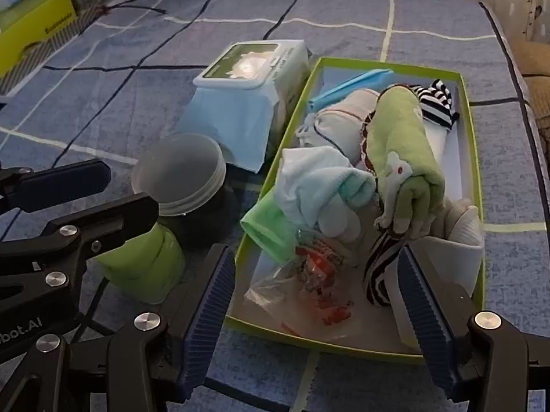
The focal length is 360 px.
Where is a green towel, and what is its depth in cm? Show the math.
Location: (264, 221)
Opposite edges: (254, 205), (292, 258)
Apparent span = sqrt((292 - 254)**2 + (258 - 205)**2) = 65 px
Actual span ~ 4.3 cm
Depth = focal length * actual span / apparent span = 360 * 4.3 / 65 = 23.8 cm
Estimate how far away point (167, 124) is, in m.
0.365
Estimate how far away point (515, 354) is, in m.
0.061
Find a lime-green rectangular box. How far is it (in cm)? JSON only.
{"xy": [461, 163], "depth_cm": 27.7}
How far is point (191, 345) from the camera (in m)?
0.071
